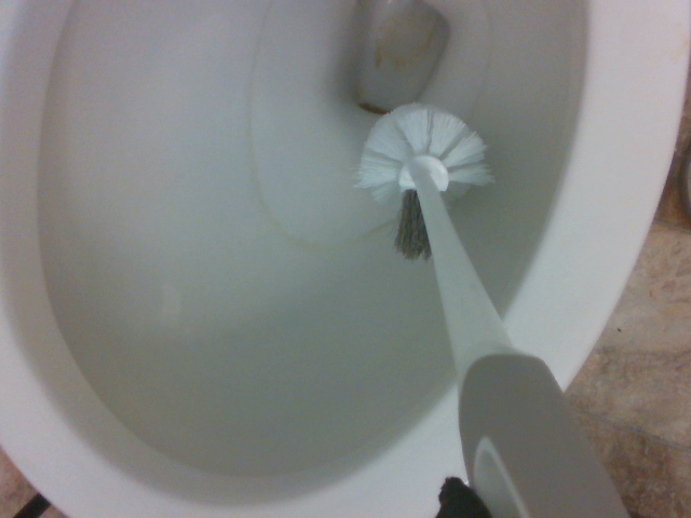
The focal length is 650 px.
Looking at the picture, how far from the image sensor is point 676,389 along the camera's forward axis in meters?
0.598

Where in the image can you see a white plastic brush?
[423,161]

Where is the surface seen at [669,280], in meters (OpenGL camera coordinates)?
(0.292, -0.019, -0.594)

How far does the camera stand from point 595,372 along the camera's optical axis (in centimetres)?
61.1

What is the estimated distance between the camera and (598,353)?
2.000 ft

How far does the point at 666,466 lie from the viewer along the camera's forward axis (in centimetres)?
60.3

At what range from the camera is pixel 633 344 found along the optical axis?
1.978 ft

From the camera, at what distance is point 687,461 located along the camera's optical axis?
1.967 ft

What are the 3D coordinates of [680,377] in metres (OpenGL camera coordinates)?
(0.303, -0.107, -0.596)

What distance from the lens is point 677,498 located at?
0.602m

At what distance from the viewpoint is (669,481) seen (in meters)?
0.603
